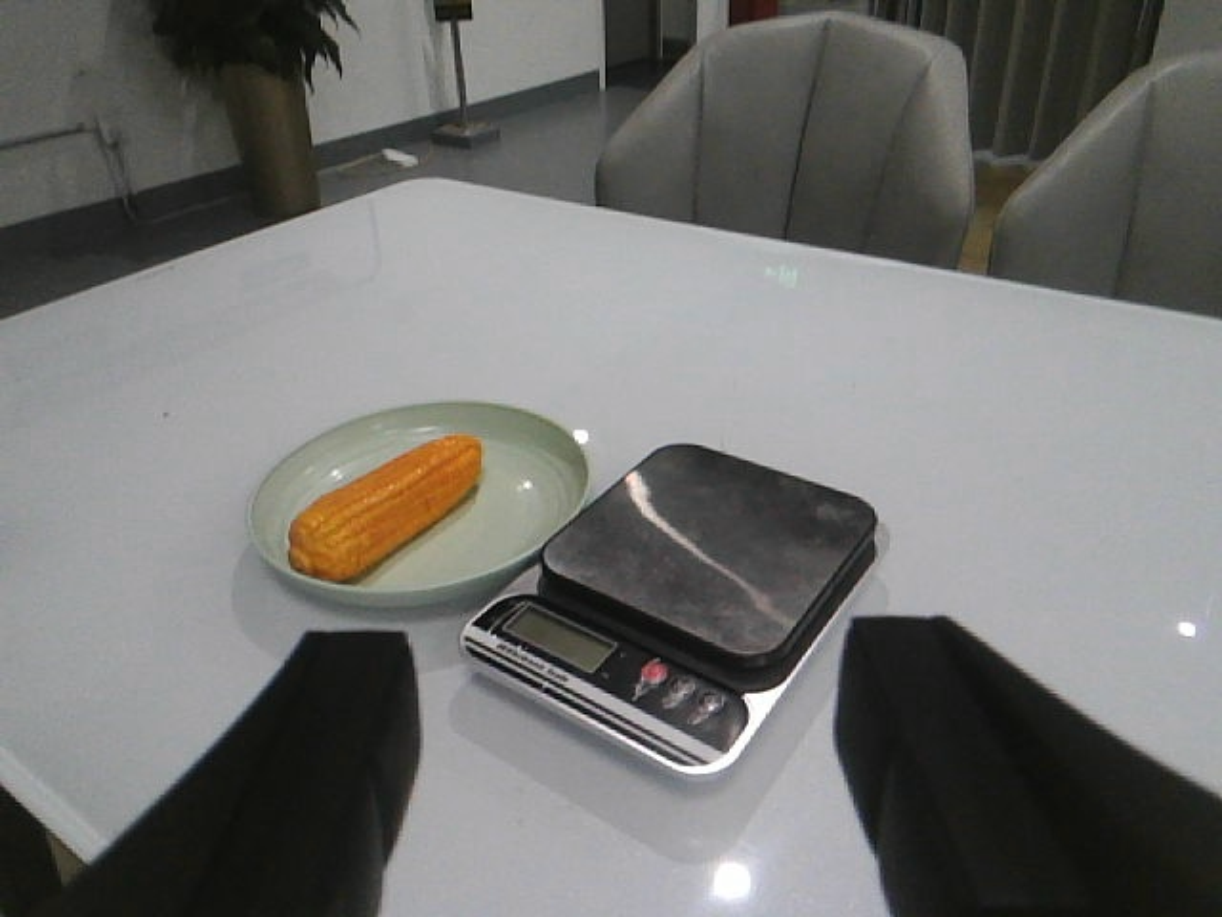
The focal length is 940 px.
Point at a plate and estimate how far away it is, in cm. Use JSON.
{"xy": [531, 486], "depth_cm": 58.2}
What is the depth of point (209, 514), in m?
0.583
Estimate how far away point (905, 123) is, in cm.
111.1
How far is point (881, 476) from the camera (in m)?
0.591
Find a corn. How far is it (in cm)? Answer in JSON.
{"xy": [358, 524], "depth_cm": 49.8}
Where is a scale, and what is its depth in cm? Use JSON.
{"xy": [669, 616], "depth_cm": 43.1}
